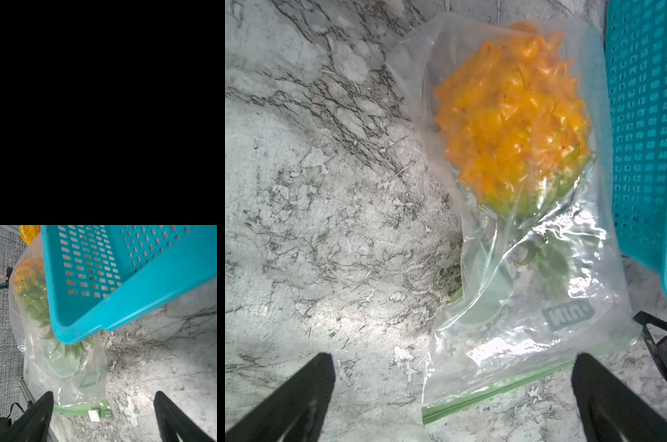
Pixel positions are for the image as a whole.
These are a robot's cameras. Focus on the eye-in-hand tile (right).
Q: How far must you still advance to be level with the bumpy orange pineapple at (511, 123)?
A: 0.111 metres from the fingertips.
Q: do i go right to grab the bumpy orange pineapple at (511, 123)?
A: yes
